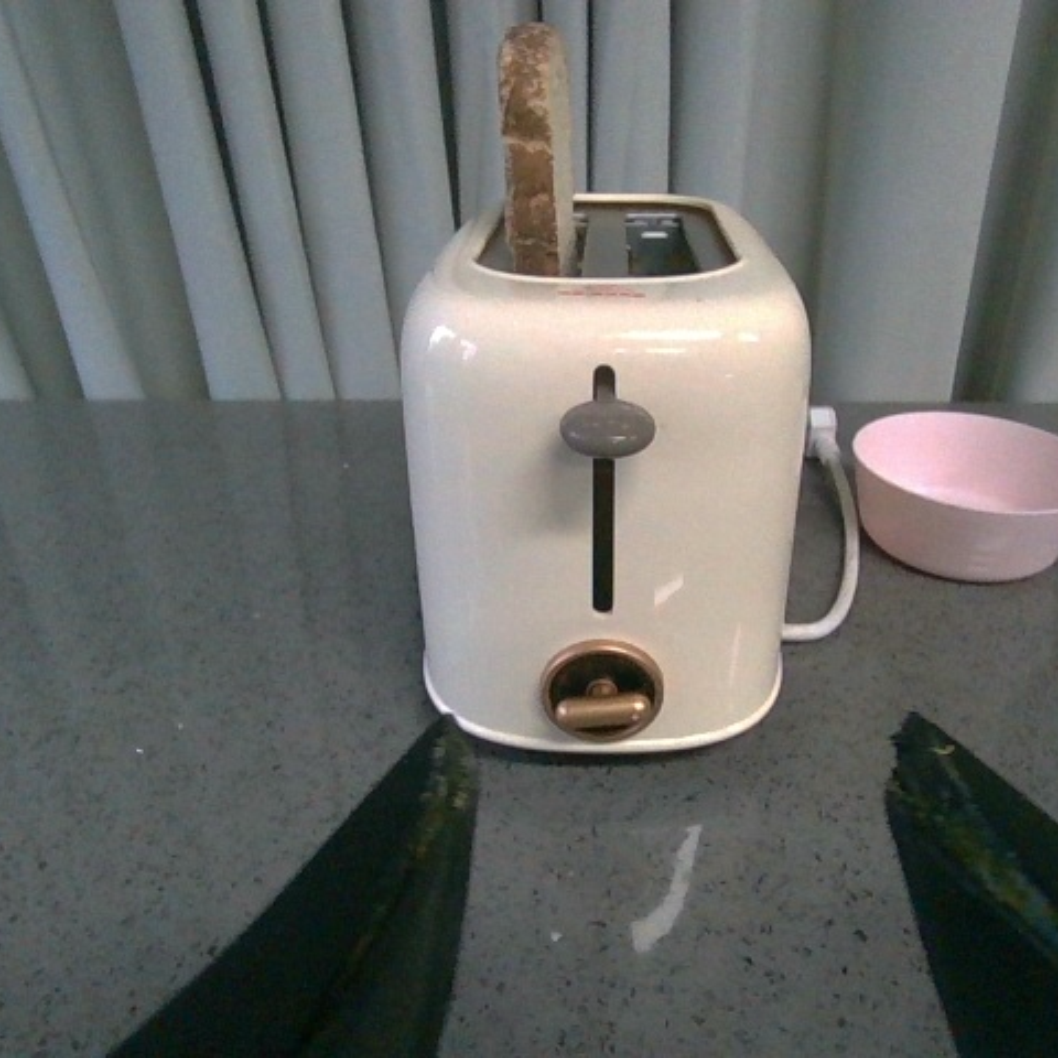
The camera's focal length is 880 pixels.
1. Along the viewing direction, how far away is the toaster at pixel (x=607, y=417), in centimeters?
Estimated at 22 cm.
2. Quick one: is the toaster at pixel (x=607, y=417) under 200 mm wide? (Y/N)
Y
